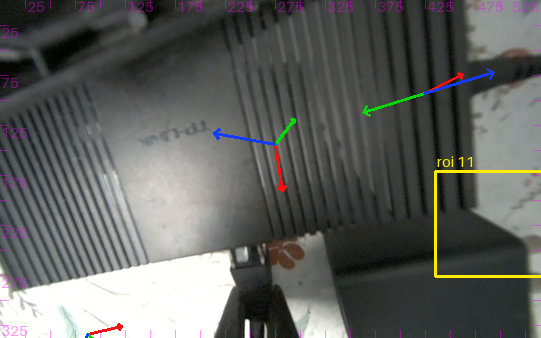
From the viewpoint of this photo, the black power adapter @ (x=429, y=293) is 0.068 m away.
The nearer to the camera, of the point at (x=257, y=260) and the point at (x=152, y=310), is the point at (x=257, y=260).
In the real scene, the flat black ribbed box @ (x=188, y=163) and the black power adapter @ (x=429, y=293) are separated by 0.075 m, point to point.
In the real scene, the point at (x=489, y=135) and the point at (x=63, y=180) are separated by 0.134 m, point to point.
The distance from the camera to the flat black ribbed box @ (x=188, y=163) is 0.061 m.
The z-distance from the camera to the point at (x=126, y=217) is 0.065 m.
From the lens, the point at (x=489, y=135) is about 0.081 m away.
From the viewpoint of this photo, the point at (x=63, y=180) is 0.064 m away.
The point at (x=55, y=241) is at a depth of 0.068 m.
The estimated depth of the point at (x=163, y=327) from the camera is 0.107 m.
